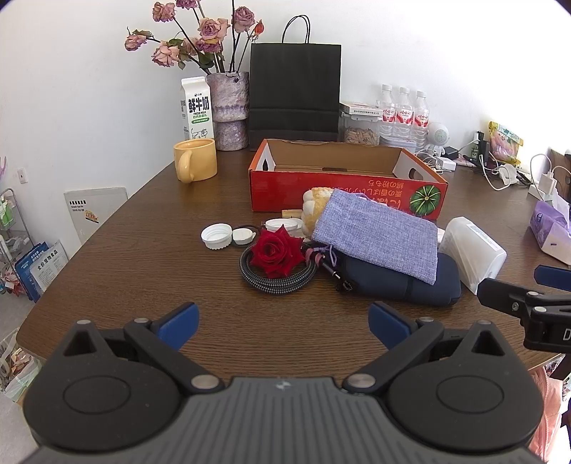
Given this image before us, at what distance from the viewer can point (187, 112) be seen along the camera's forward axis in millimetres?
624

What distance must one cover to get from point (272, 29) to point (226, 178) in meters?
0.53

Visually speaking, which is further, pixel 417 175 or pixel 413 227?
pixel 417 175

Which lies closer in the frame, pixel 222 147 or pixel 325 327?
pixel 325 327

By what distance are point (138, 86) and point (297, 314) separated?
3.090ft

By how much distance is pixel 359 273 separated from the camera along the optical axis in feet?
0.85

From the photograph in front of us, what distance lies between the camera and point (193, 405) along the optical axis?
0.05m

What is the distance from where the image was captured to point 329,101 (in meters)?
0.66

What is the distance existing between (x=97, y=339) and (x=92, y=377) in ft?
0.08

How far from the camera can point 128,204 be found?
46.4 centimetres

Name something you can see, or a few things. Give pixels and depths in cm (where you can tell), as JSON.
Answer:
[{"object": "lavender woven drawstring pouch", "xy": [378, 237], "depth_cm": 28.0}, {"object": "dark navy zippered case", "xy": [396, 282], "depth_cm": 25.0}, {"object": "translucent white plastic bottle", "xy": [471, 250], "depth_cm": 25.9}, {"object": "coiled grey braided cable", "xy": [271, 280]}, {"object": "dark brown wooden worktop", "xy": [142, 271], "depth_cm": 30.0}, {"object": "smaller white round lid", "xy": [242, 236], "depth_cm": 34.9}]

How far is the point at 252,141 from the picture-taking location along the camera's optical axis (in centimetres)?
73.7

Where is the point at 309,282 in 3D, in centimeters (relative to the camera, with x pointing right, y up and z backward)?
(2.8, -4.9, -29.1)

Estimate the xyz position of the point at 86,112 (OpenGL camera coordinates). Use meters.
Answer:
(-0.800, 0.510, -0.765)

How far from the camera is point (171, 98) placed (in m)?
0.76

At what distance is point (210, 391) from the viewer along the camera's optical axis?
0.06 metres

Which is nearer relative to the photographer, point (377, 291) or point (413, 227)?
point (377, 291)

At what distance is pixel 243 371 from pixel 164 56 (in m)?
0.68
